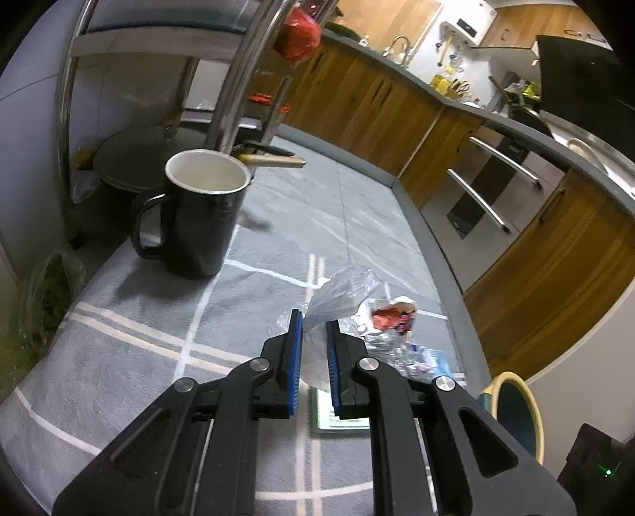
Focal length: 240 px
How far does point (355, 458) sit from point (143, 212)? (Unit: inches) Answer in a sentence.
Answer:
Point (143, 212) and point (355, 458) sit about 11.2 in from each other.
Is point (391, 188) or is point (143, 212) the farther one from the camera? Answer in a sentence.
Answer:
Of point (391, 188) and point (143, 212), the one with the larger depth is point (391, 188).
how far apart point (391, 188) and point (382, 205)
(Unit: inches) Answer in a sentence.
Answer:
The estimated distance from point (382, 205) to point (391, 188) is 15.5 in.
Estimate the true distance between point (435, 199) and point (256, 388). (Unit: inches) Answer in a sentence.
Answer:
Taking depth into account, point (435, 199) and point (256, 388) are 50.2 in apart.
camera to point (256, 388) distance pls
(Unit: inches) Answer in a sentence.
Answer:
Point (256, 388) appears at a camera distance of 2.8 in.
distance from camera to point (367, 387)? (Unit: inches) Answer in a sentence.
Answer:
Along the camera's viewing axis, point (367, 387) is 2.8 in out.
camera to point (355, 458) distance pls
(Unit: inches) Answer in a sentence.
Answer:
The camera sees point (355, 458) at a depth of 6.8 in.
Depth of point (382, 205) from the viewer? (Unit: inches) Answer in a sentence.
Answer:
The estimated depth of point (382, 205) from the camera is 52.5 in.
